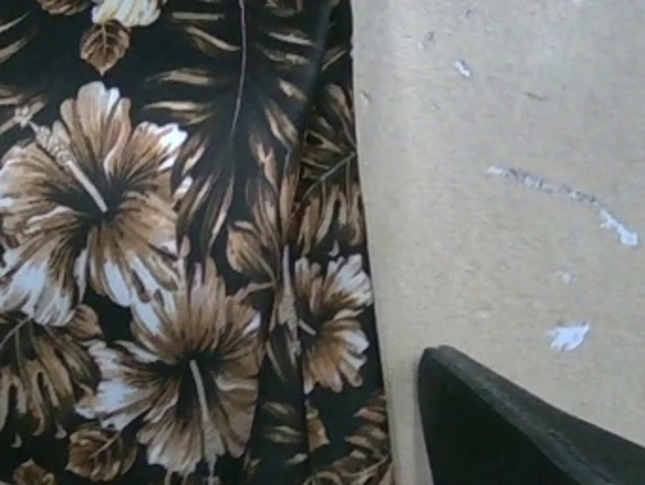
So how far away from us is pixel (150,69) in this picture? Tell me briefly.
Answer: Looks like 10.8 centimetres.
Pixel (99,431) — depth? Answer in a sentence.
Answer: Its depth is about 11.3 centimetres.
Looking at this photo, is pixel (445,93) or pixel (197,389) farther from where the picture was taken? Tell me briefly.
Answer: Looks like pixel (445,93).
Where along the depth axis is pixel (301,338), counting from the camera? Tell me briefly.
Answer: 15.1 centimetres, roughly.
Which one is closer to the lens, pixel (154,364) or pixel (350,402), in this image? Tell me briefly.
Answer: Looks like pixel (154,364).
